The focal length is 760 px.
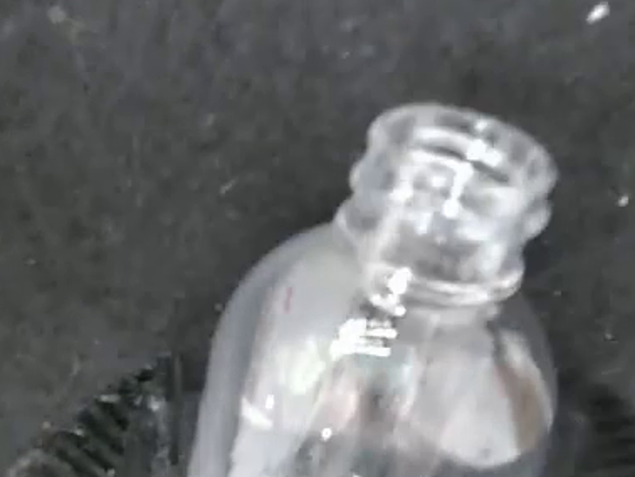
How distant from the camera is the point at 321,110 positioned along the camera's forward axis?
9.4 cm

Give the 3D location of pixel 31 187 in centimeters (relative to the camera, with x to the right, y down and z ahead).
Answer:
(-3.7, -0.7, 9.7)

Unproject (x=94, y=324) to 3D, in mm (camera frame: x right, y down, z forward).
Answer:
(-33, 13, 111)

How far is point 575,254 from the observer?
109 millimetres

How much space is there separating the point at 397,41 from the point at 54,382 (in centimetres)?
7.3

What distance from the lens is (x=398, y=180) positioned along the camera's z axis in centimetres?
9.4

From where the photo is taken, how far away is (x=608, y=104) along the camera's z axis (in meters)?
0.096

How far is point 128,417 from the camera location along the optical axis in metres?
0.106

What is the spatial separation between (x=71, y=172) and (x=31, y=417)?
4.8 centimetres

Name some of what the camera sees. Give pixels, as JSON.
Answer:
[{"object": "clear bottle", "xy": [387, 390]}]

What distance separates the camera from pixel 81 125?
0.093 meters

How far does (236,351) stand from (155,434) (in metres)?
0.019

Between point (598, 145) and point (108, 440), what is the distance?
2.96 inches

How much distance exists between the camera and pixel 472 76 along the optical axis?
0.093 metres

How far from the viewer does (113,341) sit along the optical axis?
0.112 meters
